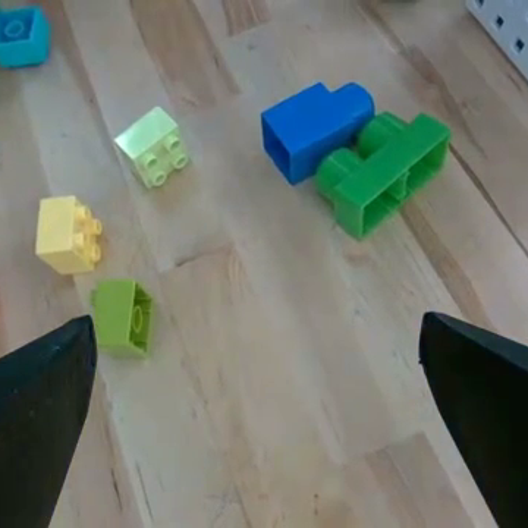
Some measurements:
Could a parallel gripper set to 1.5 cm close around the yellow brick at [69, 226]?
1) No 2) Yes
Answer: 1)
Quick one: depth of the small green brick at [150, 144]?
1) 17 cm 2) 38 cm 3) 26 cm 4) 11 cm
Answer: 3)
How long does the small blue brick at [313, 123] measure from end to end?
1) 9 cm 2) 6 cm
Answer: 2)
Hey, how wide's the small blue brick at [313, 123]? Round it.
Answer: 4 cm
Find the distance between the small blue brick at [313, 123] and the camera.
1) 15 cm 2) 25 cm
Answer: 2)
